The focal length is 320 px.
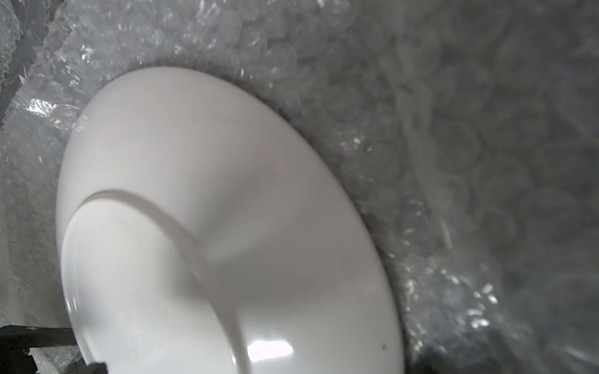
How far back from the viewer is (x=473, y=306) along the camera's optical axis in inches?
3.36

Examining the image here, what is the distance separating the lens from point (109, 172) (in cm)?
12.4

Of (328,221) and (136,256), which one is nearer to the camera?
(328,221)

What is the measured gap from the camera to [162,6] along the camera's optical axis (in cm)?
11.2

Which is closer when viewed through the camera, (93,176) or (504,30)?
(504,30)

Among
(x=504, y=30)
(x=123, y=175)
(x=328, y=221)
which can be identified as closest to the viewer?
(x=504, y=30)

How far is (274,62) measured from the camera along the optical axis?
9.7 cm

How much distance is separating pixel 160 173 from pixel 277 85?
0.169 feet

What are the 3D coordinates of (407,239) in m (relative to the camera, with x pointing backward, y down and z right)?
(-0.090, 0.014, 0.029)

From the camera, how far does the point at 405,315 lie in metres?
0.094

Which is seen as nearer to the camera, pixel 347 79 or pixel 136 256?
pixel 347 79

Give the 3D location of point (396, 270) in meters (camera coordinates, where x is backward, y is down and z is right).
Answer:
(-0.093, 0.022, 0.027)

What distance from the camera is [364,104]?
88 millimetres

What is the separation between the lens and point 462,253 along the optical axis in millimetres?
84

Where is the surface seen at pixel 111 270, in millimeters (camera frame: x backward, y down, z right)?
(-134, 36, -86)

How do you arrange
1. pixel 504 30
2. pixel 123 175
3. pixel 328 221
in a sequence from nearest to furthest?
pixel 504 30 < pixel 328 221 < pixel 123 175

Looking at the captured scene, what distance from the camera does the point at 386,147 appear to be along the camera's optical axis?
0.088 metres

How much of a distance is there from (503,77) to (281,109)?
2.18 inches

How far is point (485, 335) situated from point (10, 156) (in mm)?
284

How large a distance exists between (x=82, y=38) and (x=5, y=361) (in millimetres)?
193

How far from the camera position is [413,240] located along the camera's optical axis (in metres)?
0.089

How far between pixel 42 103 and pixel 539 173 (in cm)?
22.2
